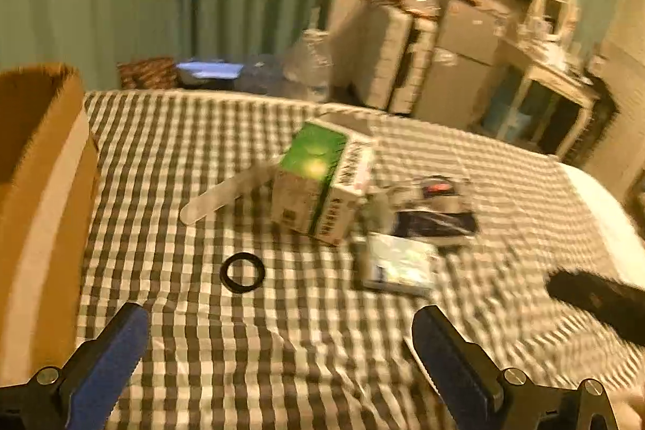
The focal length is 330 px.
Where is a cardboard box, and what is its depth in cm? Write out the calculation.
Position in the image: (320, 180)
Endpoints: (280, 161), (365, 193)
Size in pixels = sqrt((365 - 280)^2 + (193 - 161)^2) = 91 px
Physical size: about 8.1 cm
Distance = focal length * physical size / size in pixels = 330 * 8.1 / 91 = 29.4 cm
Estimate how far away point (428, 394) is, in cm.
23.1
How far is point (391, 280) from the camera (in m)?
0.29
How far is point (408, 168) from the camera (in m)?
0.46
